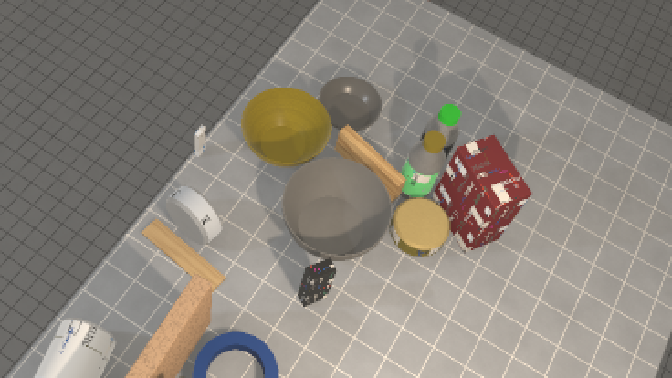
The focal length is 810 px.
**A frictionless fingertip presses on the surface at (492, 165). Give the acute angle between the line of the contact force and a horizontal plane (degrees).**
90 deg.

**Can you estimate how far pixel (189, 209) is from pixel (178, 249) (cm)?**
9 centimetres.

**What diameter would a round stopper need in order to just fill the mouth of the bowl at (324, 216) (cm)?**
15 centimetres.

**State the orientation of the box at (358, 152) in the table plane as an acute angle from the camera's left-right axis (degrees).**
46 deg.

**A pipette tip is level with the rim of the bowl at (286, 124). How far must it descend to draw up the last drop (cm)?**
6 centimetres.

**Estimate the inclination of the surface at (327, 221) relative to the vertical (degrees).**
90 deg.

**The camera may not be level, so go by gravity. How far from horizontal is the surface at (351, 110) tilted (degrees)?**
0 deg.

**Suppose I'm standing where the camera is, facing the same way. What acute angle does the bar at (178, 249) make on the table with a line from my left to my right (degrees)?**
38 deg.

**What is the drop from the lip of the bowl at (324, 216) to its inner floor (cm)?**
7 centimetres.

